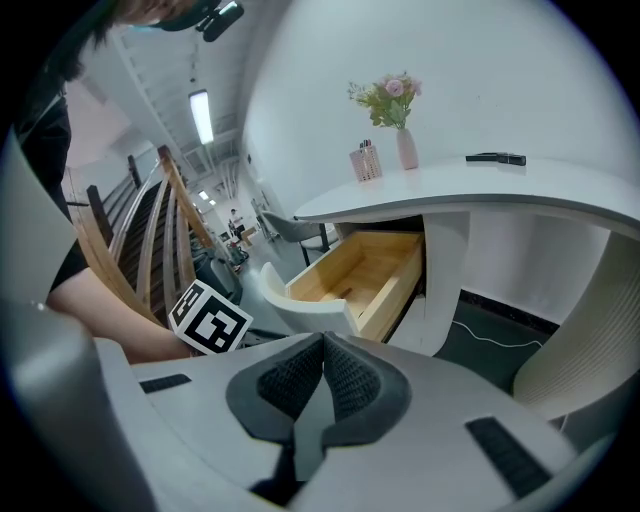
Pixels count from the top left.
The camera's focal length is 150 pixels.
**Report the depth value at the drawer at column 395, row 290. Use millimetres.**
244

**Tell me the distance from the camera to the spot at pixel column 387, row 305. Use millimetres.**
235

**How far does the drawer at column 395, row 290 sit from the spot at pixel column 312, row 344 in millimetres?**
205

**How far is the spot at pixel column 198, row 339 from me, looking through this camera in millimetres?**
118

